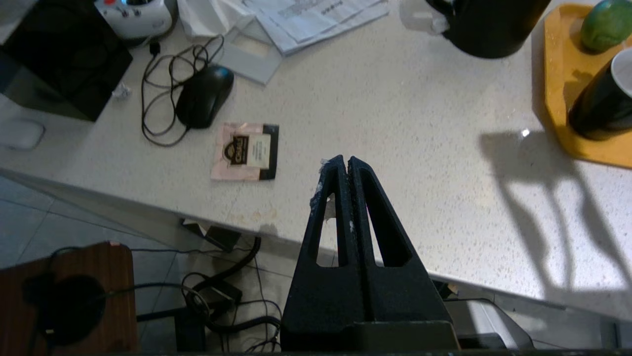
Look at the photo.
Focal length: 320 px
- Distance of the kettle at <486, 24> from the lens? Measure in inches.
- 18.4 inches
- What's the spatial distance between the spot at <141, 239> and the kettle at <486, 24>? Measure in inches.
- 56.6 inches
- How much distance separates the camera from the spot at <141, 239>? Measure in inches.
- 54.2 inches
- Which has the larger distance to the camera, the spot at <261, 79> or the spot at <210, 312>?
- the spot at <210, 312>
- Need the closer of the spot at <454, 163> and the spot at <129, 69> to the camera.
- the spot at <454, 163>
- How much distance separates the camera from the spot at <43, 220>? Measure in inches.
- 56.9 inches
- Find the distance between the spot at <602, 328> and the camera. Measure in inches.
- 41.8 inches
